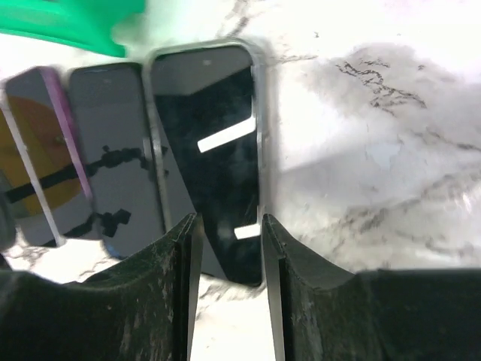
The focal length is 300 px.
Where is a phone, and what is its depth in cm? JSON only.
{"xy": [204, 84], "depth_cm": 16.1}
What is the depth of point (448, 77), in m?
0.121
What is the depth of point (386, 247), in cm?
15.4
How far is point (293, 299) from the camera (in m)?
0.057
